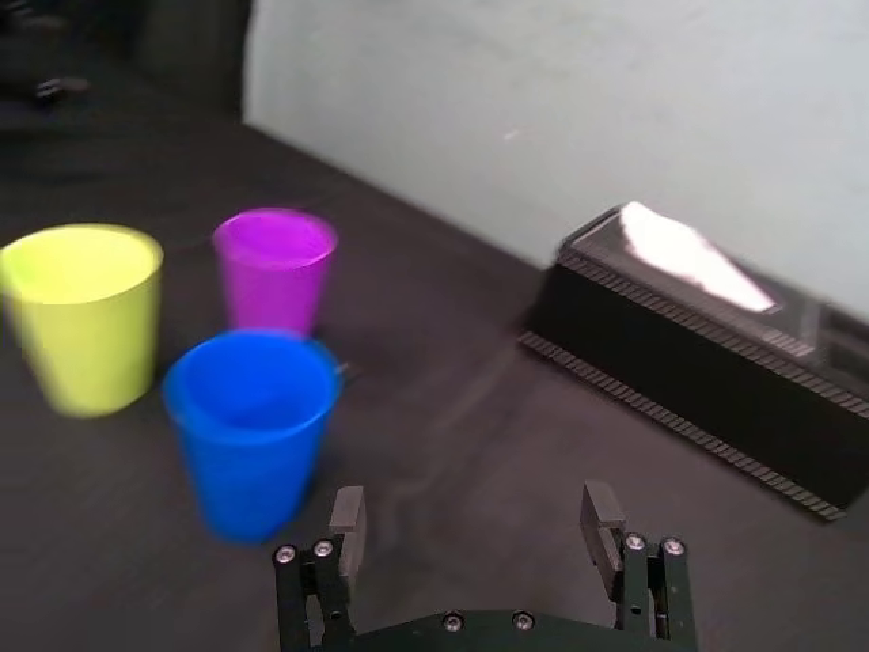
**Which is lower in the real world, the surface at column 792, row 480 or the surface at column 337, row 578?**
The surface at column 792, row 480

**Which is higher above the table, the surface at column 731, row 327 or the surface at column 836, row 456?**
The surface at column 731, row 327

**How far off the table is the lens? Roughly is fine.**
9 inches

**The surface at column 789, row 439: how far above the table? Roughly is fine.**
2 inches

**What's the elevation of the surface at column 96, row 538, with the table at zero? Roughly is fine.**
0 inches

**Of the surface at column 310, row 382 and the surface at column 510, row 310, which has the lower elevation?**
The surface at column 510, row 310

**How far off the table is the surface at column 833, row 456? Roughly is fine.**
2 inches

